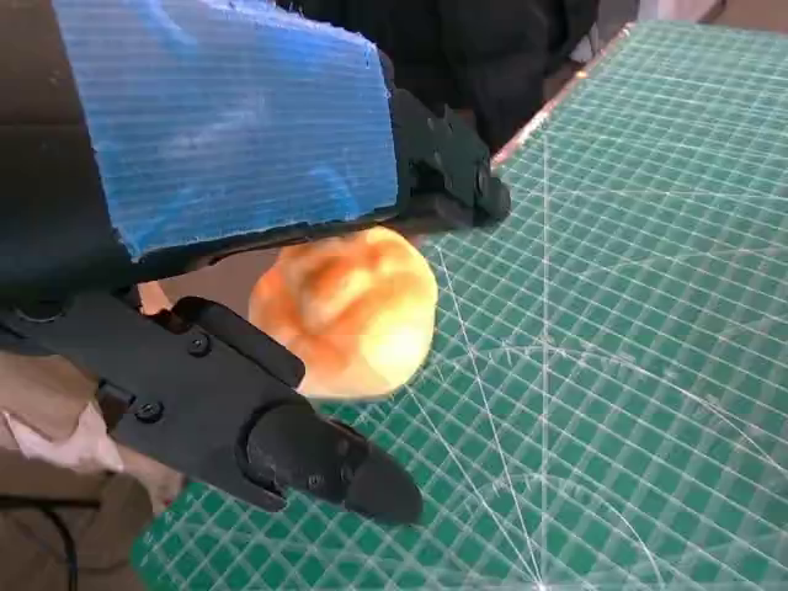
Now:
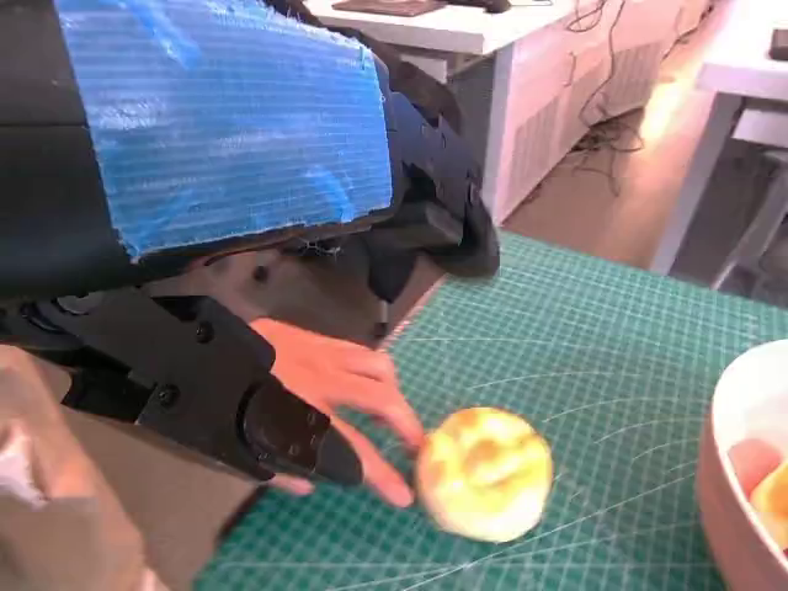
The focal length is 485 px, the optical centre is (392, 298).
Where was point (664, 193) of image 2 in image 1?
out of view
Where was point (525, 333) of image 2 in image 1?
[692, 180]
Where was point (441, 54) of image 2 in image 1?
out of view
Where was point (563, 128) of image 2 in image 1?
out of view
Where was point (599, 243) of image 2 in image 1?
out of view
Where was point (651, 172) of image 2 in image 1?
out of view
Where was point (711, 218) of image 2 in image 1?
out of view
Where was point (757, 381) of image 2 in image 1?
out of view
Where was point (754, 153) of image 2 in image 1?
out of view
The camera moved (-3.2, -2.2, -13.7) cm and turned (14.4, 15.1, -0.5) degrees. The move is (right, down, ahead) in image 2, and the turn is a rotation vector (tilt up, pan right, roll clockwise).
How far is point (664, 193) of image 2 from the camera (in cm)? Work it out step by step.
In image 1: out of view, so can't triangulate
Depth ≈ 199.5 cm
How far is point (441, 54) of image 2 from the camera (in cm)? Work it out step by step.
In image 1: out of view, so can't triangulate
Depth ≈ 128.0 cm
